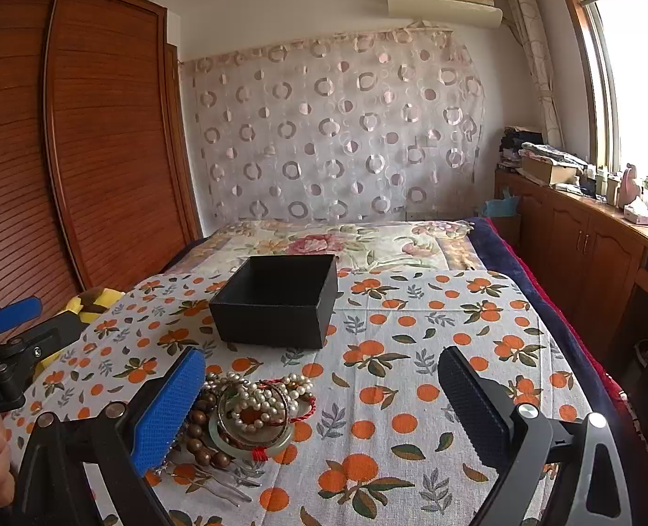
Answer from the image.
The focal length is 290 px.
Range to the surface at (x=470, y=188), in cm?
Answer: About 196.8 cm.
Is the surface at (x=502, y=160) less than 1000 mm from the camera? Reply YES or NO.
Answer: NO.
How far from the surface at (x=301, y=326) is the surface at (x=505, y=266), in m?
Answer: About 0.980 m.
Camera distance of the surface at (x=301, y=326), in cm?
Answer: About 28.9 cm.
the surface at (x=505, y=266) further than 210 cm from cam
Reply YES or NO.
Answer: NO.
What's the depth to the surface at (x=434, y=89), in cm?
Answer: About 171.2 cm.
